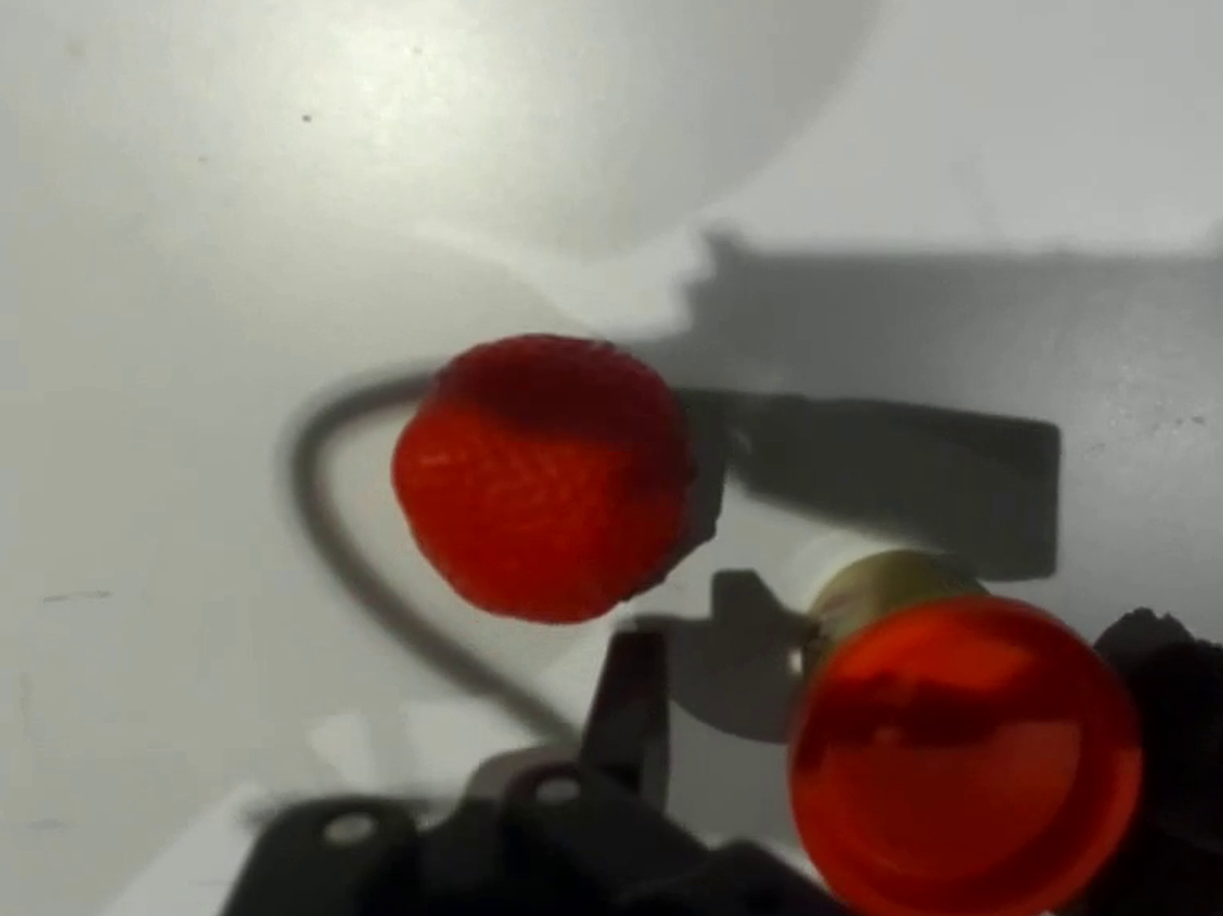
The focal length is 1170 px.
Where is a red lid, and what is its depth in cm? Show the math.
Position in the image: (963, 771)
Endpoints: (788, 788), (1139, 737)
Size in pixels = sqrt((1139 - 788)**2 + (788 - 737)**2) = 355 px
Real size ~ 5.1 cm
Depth = focal length * real size / size in pixels = 1170 * 5.1 / 355 = 16.8 cm
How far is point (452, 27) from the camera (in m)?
0.190
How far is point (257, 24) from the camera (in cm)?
18.8
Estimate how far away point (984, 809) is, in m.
0.170
